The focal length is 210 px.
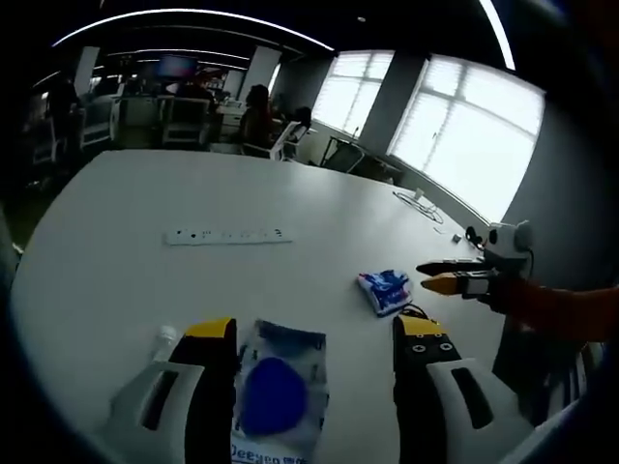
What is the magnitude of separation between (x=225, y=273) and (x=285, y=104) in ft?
19.738

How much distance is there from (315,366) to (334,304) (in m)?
0.138

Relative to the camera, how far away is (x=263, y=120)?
1.736 m

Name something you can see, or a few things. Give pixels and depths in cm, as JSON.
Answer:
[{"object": "wet-wipe pack", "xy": [280, 391], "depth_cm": 18.8}]

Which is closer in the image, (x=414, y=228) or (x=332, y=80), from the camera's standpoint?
(x=414, y=228)

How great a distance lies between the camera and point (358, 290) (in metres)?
0.410

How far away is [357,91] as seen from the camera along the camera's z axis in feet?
9.950

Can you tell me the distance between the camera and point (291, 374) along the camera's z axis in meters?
0.215

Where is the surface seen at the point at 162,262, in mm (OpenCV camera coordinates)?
(-267, 56, 279)

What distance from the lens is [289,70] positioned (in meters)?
4.847

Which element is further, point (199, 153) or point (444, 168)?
point (444, 168)

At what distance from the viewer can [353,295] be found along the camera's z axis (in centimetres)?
39.3

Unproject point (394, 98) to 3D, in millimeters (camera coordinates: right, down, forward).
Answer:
(1151, -1925, 2352)

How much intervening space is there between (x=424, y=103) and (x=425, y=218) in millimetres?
2054

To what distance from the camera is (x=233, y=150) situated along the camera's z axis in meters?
1.727

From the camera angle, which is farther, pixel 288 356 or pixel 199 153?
pixel 199 153

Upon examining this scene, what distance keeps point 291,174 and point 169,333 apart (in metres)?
0.787

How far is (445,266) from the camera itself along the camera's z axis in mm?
262
